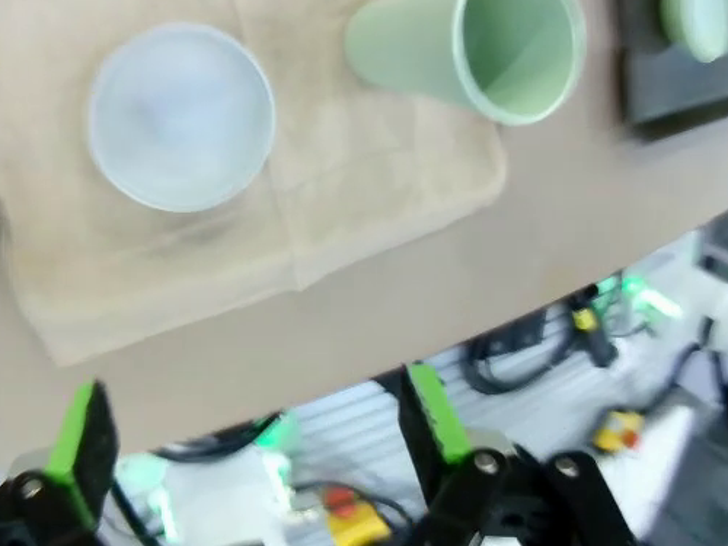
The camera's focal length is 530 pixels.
The distance between the lens and the pale green cup at (487, 38) is 300 millimeters.
For the white bowl at (182, 104), the width is 121 millimeters.
Relative to the camera, the white bowl at (182, 104) sits at a depth of 337 millimeters.
The segment joining the pale green cup at (487, 38) and the white bowl at (182, 104) has a length of 200 millimeters.
